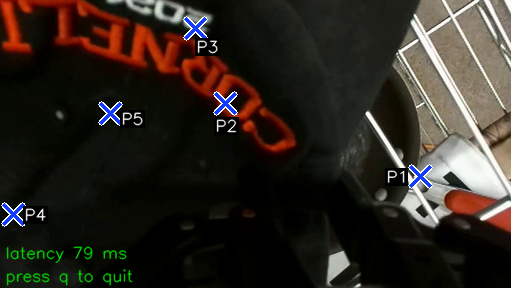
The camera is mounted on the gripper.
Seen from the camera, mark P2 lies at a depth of 14.1 cm.
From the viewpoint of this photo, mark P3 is 13.0 cm away.
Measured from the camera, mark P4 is 15.2 cm away.
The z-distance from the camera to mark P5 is 14.2 cm.
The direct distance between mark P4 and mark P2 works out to 9.2 cm.
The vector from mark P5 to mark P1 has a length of 38.4 cm.
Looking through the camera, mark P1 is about 45.2 cm away.
